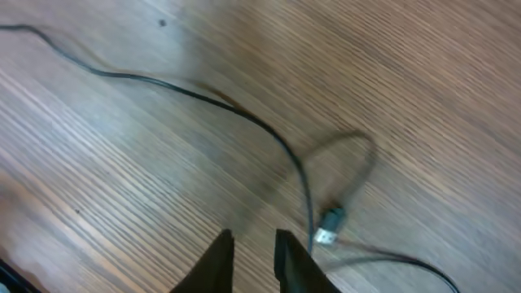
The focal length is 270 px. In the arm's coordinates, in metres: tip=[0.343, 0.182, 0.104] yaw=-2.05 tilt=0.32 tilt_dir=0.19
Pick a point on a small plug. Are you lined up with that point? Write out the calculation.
Small plug: pixel (334, 216)
Going straight down, the gripper lands at: (288, 164)
Gap right in the image ≈ 0.037 m
Gap up in the image ≈ -0.039 m
Image right, in the arm's axes = (cos(yaw), sin(yaw)) = (cos(-2.05), sin(-2.05)) = (-0.461, -0.887)
Image up, in the arm's axes = (-sin(yaw), cos(yaw)) = (0.887, -0.461)
Move = gap right × image right + gap up × image up = 0.037 × (-0.461, -0.887) + (-0.039) × (0.887, -0.461) = (-0.052, -0.015) m
Goal = tip + move = (0.343, 0.182) + (-0.052, -0.015) = (0.291, 0.167) m
Length of the move = √((-0.052)² + (-0.015)²) = 0.054 m
Lined up (within 0.02 m)? 0.054 ≥ 0.02, so no
